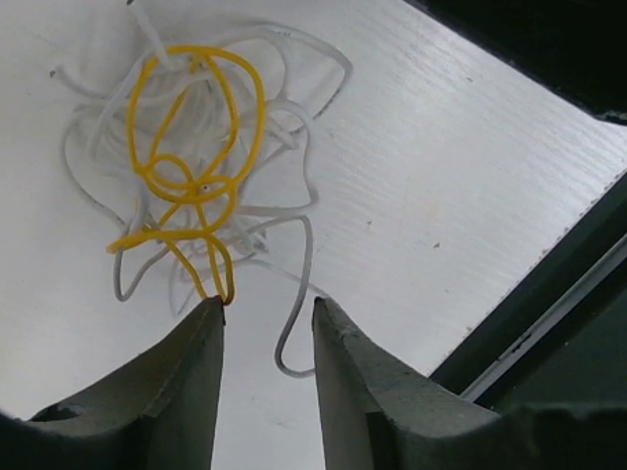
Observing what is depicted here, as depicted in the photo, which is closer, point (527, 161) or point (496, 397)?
point (527, 161)

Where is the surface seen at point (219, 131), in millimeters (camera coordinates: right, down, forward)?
(-32, -35, 181)

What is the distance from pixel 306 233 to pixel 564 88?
0.127 metres

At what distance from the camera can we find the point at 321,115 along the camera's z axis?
181mm

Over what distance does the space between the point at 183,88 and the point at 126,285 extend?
0.083m

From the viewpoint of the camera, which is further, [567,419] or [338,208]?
[338,208]

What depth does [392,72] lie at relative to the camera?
6.95 inches

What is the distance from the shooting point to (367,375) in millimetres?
91

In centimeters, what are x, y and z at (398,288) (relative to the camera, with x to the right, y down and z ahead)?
(3.4, 2.2, 22.1)

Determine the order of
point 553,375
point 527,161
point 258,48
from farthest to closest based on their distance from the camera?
point 553,375
point 527,161
point 258,48

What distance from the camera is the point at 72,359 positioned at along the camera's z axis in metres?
0.225

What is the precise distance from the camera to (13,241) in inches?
7.64

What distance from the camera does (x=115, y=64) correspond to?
16.6cm

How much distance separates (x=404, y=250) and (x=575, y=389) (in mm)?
117

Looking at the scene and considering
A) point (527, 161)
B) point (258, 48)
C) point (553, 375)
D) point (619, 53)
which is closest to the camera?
point (619, 53)

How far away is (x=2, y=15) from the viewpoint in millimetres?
156

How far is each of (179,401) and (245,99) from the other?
0.121 m

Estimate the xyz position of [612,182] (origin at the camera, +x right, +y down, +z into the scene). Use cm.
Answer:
(11.0, -1.9, 20.6)

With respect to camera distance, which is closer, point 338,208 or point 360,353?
point 360,353

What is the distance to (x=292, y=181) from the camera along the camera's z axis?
7.58 inches

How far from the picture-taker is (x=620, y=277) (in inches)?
9.05

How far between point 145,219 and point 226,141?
43mm

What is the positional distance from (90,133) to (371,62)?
0.095 m
